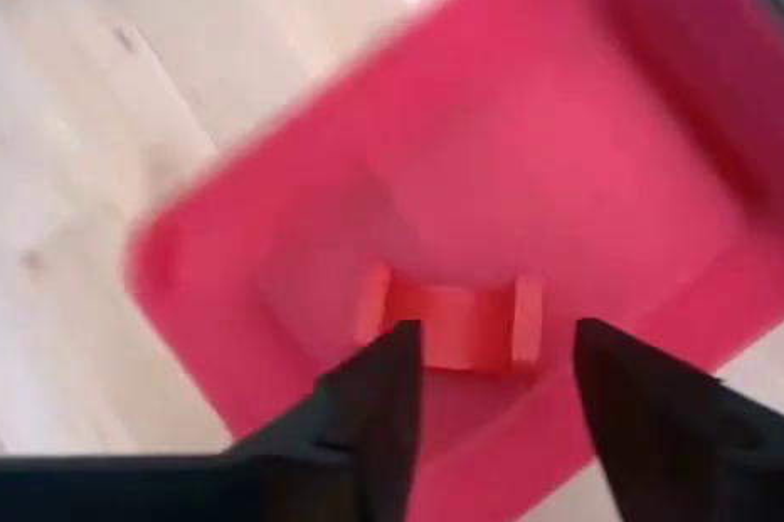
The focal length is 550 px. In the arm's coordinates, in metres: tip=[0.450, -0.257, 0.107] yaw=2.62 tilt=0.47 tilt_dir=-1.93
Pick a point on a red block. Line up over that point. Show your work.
Red block: at (451, 325)
Spot straight below the gripper: (499, 327)
Error right in the image ≈ -0.017 m
Error up in the image ≈ 0.000 m
Image right, in the arm's axes = (cos(yaw), sin(yaw)) = (cos(2.62), sin(2.62)) = (-0.867, 0.498)
Image up, in the arm's axes = (-sin(yaw), cos(yaw)) = (-0.498, -0.867)
Move = error right × image right + error up × image up = -0.017 × (-0.867, 0.498) + 0.000 × (-0.498, -0.867) = (0.015, -0.008) m
New position = tip + move = (0.450, -0.257) + (0.015, -0.008) = (0.465, -0.265) m
Length of the move = √(0.015² + (-0.008)²) = 0.017 m
Already lined up (within 0.02 m)? 0.017 < 0.02, so yes
